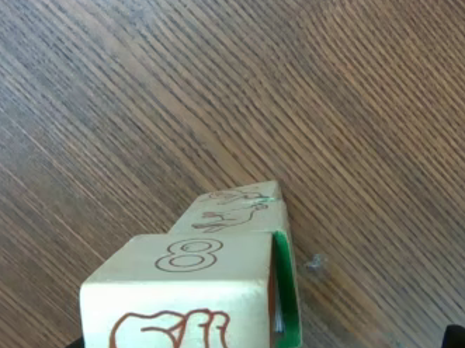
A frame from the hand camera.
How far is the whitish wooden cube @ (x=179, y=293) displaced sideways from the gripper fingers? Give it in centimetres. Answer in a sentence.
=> To line the gripper up with the whitish wooden cube @ (x=179, y=293), it needs to move 1.6 centimetres to the left.
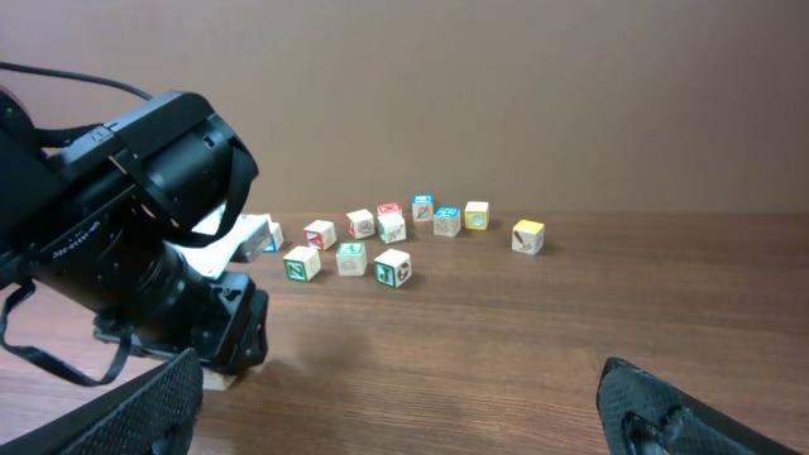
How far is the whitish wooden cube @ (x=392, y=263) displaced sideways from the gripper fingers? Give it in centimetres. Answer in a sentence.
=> To line the gripper up with the whitish wooden cube @ (x=392, y=263), it needs to move 1.1 centimetres to the left.
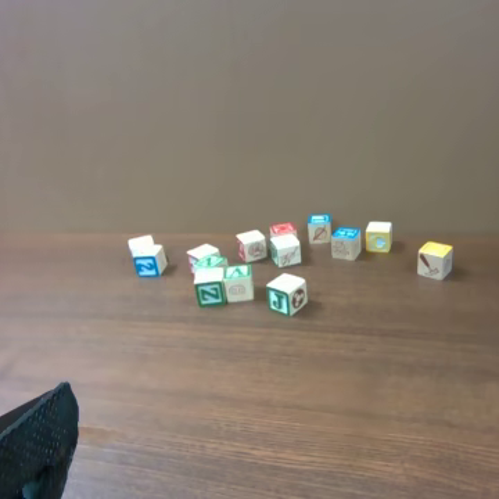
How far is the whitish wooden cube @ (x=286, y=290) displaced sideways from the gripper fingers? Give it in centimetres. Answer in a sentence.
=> To line the gripper up with the whitish wooden cube @ (x=286, y=290), it needs to move 1.1 centimetres to the left.
